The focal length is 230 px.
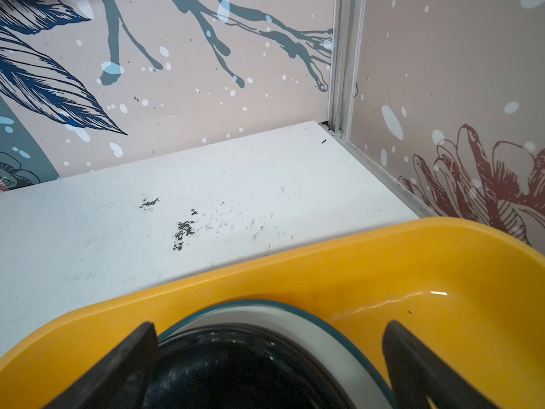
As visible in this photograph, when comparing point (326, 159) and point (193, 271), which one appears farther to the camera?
point (326, 159)

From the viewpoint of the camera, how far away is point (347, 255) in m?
0.177

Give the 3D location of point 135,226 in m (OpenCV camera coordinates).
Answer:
(-0.186, 0.028, 0.308)

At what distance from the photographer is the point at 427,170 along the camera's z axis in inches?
13.02

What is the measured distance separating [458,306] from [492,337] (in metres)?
0.026

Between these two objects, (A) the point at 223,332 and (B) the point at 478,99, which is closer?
(A) the point at 223,332

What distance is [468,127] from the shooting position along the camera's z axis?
26.0 cm

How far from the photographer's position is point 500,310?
0.175 meters

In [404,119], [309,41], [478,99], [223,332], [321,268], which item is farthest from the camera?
[309,41]

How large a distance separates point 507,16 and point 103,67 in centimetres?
51.2

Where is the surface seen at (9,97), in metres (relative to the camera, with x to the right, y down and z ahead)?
(-0.414, -0.158, 0.352)

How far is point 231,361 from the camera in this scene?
132 millimetres

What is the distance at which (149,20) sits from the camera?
348 mm

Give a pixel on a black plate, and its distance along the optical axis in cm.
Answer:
[245, 368], 13.0 cm

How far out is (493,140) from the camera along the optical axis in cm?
24.0

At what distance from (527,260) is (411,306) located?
84mm

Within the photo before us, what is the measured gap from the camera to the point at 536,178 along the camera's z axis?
21.5cm

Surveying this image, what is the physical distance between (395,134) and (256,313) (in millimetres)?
351
